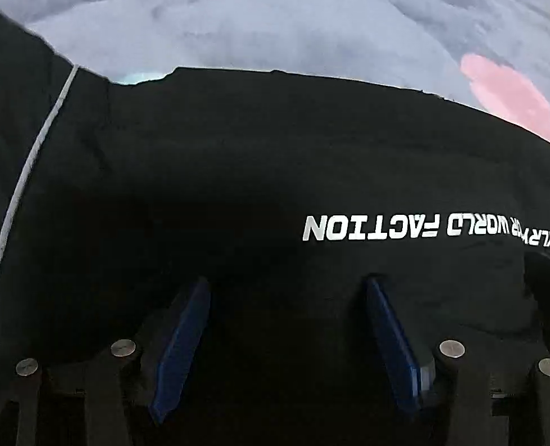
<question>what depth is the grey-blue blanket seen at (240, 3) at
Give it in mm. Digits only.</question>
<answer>220</answer>
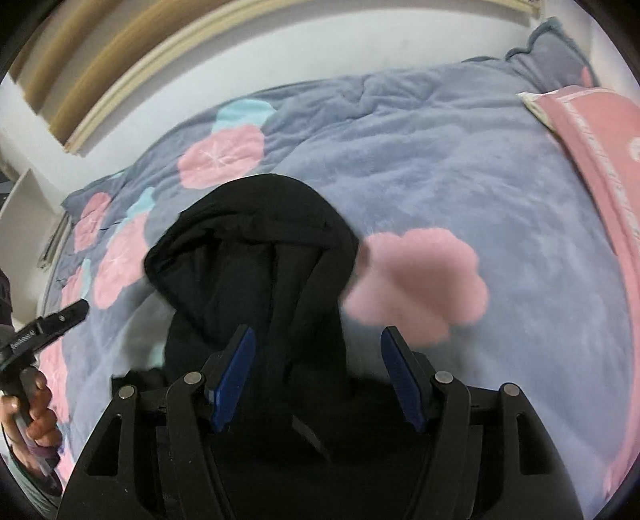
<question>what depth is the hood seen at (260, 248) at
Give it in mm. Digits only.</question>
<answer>267</answer>
